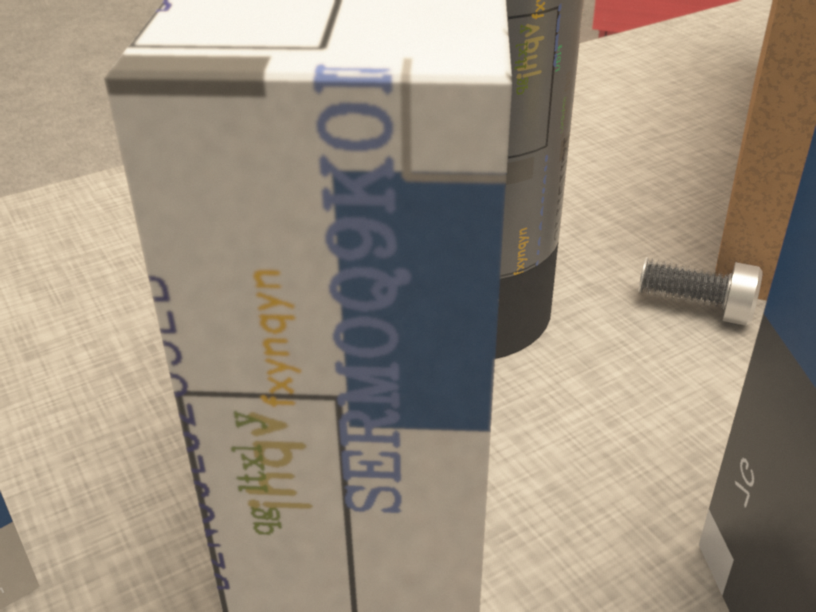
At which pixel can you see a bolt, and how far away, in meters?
(707,287), 0.386 meters

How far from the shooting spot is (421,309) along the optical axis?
14.4 centimetres

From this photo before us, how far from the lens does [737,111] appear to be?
55.1cm

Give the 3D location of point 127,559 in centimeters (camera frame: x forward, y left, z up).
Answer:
(29.9, 9.0, -8.1)

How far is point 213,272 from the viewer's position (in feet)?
0.466

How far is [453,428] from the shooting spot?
0.522 ft

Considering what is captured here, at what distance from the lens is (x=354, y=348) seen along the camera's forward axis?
5.89 inches

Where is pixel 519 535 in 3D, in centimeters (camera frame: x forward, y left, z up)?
(30.5, -3.6, -7.5)

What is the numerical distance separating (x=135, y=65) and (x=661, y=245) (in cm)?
35.0

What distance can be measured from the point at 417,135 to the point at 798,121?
27.6cm

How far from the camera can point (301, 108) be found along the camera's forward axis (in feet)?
0.409

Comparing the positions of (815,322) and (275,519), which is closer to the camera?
(275,519)

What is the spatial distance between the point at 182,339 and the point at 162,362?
0.234 meters

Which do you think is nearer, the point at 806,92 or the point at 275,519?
the point at 275,519

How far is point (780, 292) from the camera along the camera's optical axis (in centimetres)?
23.3

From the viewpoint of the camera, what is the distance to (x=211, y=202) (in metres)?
0.134

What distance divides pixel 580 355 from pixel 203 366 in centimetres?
24.5

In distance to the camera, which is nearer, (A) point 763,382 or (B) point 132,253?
(A) point 763,382
